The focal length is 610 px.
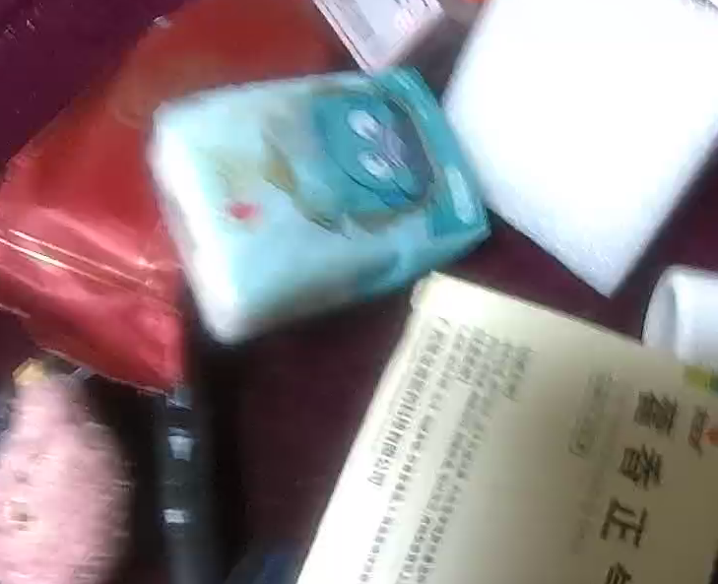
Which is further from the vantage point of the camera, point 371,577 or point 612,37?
point 612,37

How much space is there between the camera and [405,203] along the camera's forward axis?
0.136 m

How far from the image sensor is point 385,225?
132 millimetres

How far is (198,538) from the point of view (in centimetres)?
12.6

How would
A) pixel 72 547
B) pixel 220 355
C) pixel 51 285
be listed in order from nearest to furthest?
pixel 72 547, pixel 51 285, pixel 220 355

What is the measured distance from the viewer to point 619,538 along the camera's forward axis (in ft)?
0.292

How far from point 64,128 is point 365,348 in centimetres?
10.9

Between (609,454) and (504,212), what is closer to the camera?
(609,454)

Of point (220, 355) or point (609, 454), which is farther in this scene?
point (220, 355)

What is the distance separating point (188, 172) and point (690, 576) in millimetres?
122

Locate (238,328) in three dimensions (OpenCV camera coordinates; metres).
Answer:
(-0.024, 0.007, 0.118)

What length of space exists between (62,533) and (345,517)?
6.9cm

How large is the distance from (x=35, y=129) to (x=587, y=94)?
222mm

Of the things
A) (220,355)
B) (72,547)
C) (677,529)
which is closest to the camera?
(677,529)

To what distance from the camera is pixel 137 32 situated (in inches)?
9.91

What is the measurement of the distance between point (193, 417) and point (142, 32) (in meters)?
0.197

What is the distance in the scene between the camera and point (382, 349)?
0.512 feet

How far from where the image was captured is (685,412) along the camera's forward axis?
0.099m

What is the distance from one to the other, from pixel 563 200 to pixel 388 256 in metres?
0.046

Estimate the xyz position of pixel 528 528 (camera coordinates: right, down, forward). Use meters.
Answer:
(0.027, 0.039, 0.092)

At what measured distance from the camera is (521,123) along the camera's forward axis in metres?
0.140

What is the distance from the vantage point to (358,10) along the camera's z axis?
6.89 inches

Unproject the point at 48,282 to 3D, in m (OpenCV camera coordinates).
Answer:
(-0.078, -0.005, 0.138)
